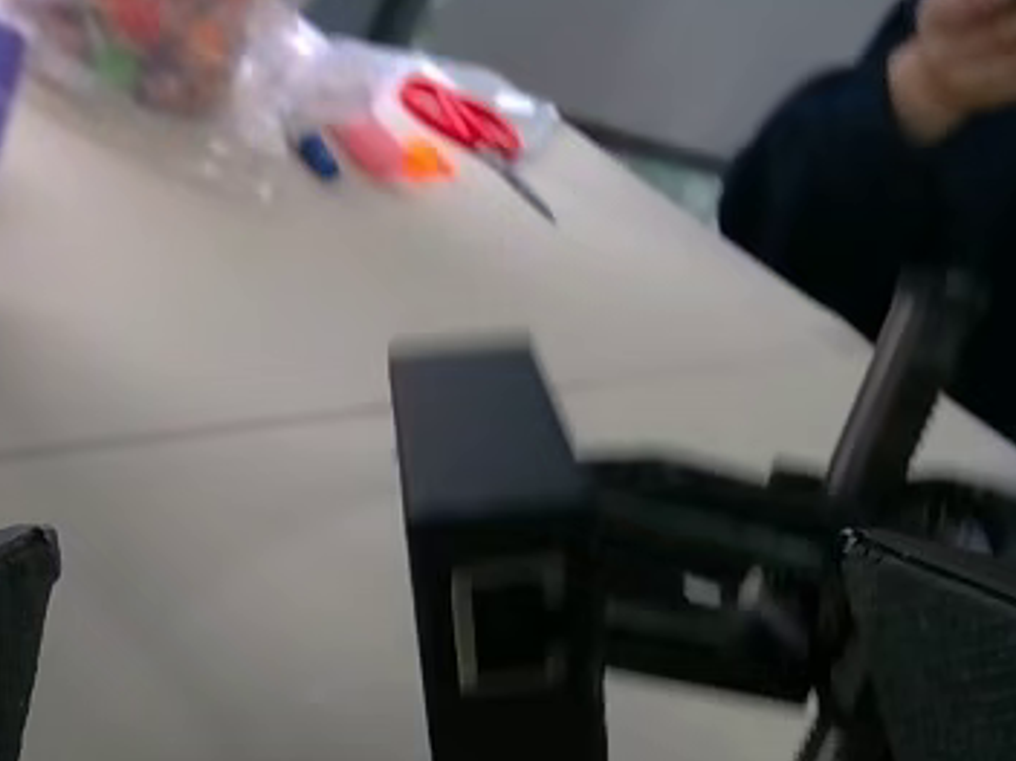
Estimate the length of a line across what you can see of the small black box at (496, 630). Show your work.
Actual span ≈ 2.2 cm
Opposite edges: (421, 639), (599, 620)
Apparent span = sqrt((599 - 421)^2 + (639 - 620)^2) = 179 px
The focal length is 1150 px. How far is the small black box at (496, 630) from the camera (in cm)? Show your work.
Depth = focal length * actual span / apparent span = 1150 * 2.2 / 179 = 14.1 cm
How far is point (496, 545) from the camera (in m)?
0.14
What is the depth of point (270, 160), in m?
0.50
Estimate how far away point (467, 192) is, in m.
0.59
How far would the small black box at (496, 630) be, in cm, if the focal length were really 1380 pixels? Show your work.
Depth = focal length * actual span / apparent span = 1380 * 2.2 / 179 = 17.0 cm
